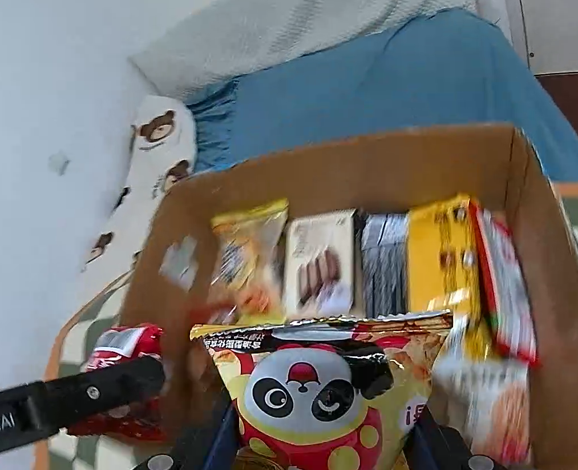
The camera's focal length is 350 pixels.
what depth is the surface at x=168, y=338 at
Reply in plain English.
The distance from the camera to the surface at x=168, y=338 is 31.7 centimeters.
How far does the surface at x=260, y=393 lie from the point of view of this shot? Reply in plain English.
In this image, the depth of the surface at x=260, y=393 is roughly 9.4 centimeters.
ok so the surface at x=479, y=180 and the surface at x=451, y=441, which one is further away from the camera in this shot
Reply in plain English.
Out of the surface at x=479, y=180 and the surface at x=451, y=441, the one further from the camera is the surface at x=479, y=180.
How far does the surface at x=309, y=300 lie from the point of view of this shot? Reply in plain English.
The estimated depth of the surface at x=309, y=300 from the camera is 29.9 centimeters.
